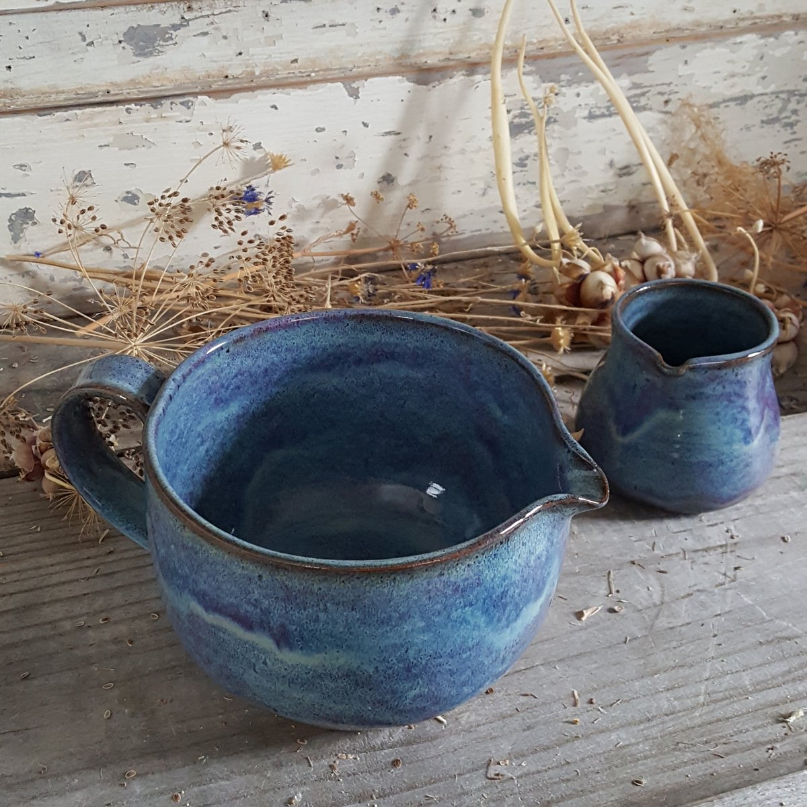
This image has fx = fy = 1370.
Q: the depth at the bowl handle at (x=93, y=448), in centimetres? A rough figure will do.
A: Looks like 48 centimetres.
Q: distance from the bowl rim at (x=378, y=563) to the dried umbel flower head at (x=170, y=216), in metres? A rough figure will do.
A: Looks like 0.28 metres.
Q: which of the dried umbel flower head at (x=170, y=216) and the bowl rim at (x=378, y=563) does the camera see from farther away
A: That's the dried umbel flower head.
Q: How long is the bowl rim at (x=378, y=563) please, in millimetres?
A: 139 millimetres end to end.
